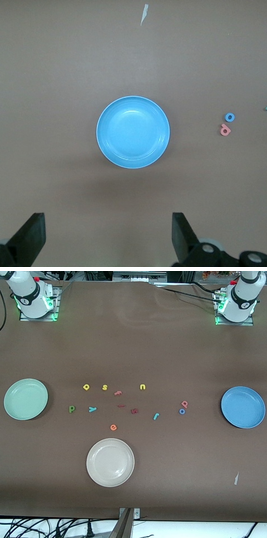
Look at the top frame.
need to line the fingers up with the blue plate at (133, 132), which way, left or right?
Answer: right
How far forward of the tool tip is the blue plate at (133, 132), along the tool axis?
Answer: about 0.439 m
